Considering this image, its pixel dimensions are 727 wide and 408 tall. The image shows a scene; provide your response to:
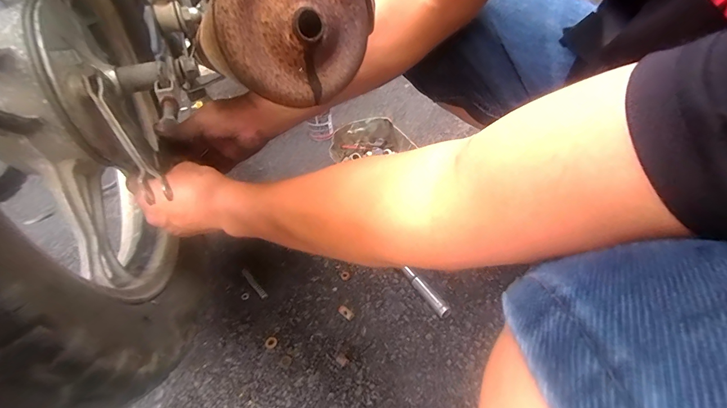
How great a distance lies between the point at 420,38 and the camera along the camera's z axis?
0.366 metres

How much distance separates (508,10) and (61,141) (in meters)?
0.445

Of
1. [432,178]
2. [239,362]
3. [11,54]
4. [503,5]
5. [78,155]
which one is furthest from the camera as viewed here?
[239,362]

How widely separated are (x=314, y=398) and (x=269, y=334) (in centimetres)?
11.2

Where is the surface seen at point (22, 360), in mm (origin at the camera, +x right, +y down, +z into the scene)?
(-159, 73, 168)

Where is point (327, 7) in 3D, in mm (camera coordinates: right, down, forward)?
(-24, -131, 241)

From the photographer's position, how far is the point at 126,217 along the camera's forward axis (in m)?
0.490

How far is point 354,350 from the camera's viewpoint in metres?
0.479

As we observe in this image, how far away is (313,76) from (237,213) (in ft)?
0.460

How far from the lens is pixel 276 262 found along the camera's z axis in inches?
23.51

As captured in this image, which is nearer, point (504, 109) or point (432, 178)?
point (432, 178)

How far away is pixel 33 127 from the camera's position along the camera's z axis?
0.920ft

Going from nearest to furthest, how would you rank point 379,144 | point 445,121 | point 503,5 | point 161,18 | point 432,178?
point 432,178
point 161,18
point 503,5
point 379,144
point 445,121

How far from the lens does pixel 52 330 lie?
0.176m

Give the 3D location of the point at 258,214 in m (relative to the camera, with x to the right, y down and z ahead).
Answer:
(-0.085, 0.008, 0.292)

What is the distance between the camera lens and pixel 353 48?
0.262m

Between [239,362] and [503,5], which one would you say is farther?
[239,362]

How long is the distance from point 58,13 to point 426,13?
1.056ft

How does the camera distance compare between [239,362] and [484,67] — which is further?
[239,362]

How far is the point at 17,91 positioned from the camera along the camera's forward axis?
0.890 feet

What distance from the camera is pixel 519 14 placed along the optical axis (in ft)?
1.268

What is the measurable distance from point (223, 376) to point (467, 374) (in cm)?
31.0

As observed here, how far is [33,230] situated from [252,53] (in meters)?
0.746
